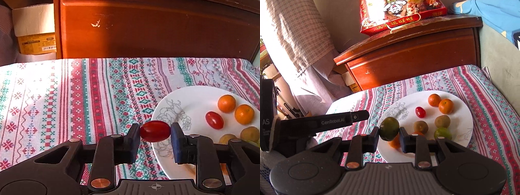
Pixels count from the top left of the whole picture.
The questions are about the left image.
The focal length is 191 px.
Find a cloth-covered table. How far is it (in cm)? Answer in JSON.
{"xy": [55, 99], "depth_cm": 24.5}
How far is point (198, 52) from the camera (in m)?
0.385
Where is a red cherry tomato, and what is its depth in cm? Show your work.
Location: (154, 131)
Edges: (154, 120), (156, 142)
Size in the image = √((156 - 154)² + (142 - 120)²) = 22 px
Real size ≈ 1.7 cm
Depth = focal length · real size / size in the image = 191 · 1.7 / 22 = 14.8 cm
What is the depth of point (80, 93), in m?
0.265
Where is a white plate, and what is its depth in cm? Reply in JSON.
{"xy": [190, 99], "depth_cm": 29.2}
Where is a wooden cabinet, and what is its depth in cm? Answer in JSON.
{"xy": [156, 20], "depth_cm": 31.6}
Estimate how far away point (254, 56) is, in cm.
44.1
